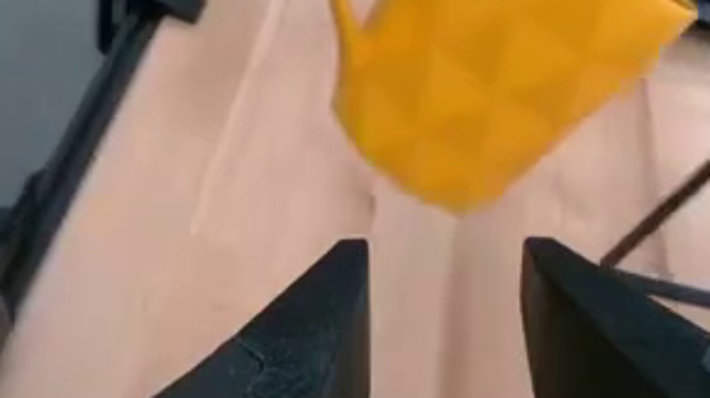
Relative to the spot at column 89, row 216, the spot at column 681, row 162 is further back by 14.0 cm.
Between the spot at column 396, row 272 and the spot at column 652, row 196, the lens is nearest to the spot at column 396, row 272.
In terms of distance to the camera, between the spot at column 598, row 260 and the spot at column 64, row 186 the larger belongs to the spot at column 598, row 260.
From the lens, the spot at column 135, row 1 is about 47.5 cm away.
